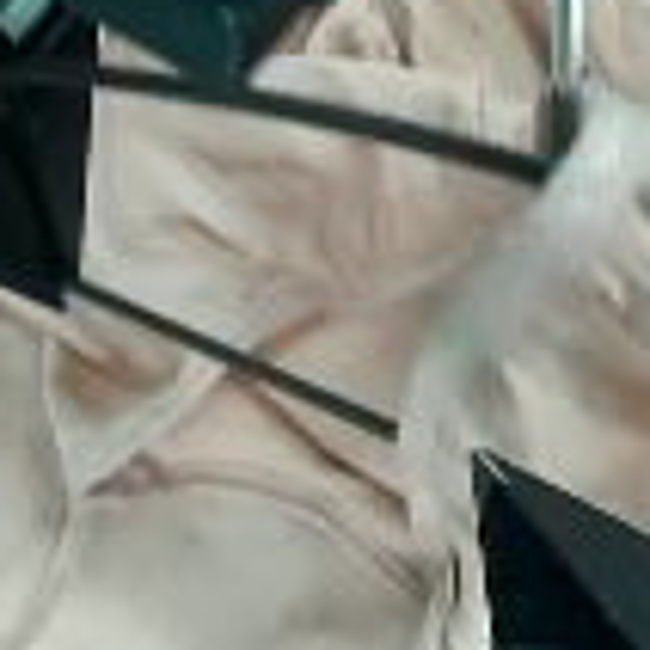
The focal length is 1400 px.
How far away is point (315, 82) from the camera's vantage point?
17.35 inches

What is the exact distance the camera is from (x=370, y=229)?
1.405 ft

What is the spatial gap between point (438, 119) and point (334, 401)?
0.096 metres

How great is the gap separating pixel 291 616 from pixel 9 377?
4.37 inches

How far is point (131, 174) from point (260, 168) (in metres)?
0.039

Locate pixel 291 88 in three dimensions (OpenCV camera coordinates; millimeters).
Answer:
(-11, -73, 437)

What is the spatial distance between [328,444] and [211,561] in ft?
0.164

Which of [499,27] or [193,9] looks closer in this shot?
[193,9]

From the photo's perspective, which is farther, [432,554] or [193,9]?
[432,554]

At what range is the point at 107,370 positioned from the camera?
0.417 m

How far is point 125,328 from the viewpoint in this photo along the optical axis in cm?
41.8

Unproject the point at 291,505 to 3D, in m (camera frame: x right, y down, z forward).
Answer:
(-0.010, 0.054, 0.419)

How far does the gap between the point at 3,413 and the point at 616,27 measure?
0.747ft

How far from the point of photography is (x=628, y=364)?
421 millimetres

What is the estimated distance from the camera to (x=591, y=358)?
1.375 ft

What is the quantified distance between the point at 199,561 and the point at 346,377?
0.233ft

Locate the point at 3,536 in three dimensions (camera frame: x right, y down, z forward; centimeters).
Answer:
(-9.7, 6.4, 41.8)

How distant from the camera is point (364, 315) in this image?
0.425 meters

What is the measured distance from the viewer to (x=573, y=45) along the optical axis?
1.504 ft

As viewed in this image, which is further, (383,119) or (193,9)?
(383,119)

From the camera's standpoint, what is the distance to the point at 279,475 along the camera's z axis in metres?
0.420
